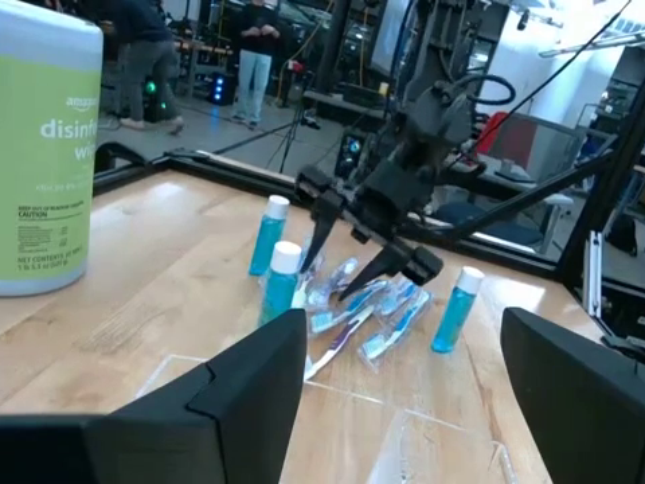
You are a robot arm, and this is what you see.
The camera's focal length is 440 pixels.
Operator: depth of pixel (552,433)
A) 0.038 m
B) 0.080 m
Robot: B) 0.080 m
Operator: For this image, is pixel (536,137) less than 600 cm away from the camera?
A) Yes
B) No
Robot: A) Yes
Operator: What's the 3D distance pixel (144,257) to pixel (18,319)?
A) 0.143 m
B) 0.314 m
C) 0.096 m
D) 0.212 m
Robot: A) 0.143 m
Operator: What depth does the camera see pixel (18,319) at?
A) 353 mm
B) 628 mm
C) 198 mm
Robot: A) 353 mm
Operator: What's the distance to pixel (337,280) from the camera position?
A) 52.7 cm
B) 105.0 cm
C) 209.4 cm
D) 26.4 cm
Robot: A) 52.7 cm
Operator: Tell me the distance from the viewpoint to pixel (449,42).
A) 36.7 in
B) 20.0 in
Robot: B) 20.0 in
